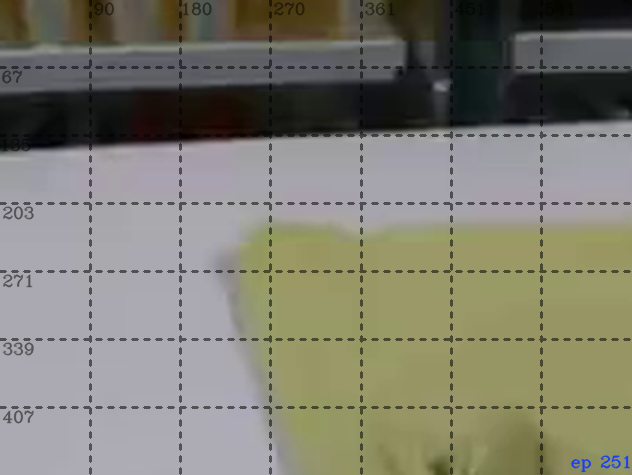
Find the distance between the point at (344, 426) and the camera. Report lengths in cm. about 31.0 centimetres
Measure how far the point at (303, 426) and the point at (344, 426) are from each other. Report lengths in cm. about 1.3 centimetres
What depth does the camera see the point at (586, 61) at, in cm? about 109.6 centimetres
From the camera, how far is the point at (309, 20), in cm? about 107.7 centimetres
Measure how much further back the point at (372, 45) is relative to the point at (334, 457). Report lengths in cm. about 76.2 centimetres
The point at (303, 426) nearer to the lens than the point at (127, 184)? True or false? true
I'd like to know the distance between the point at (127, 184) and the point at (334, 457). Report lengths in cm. about 25.1 centimetres
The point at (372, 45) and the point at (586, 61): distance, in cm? about 22.8 centimetres
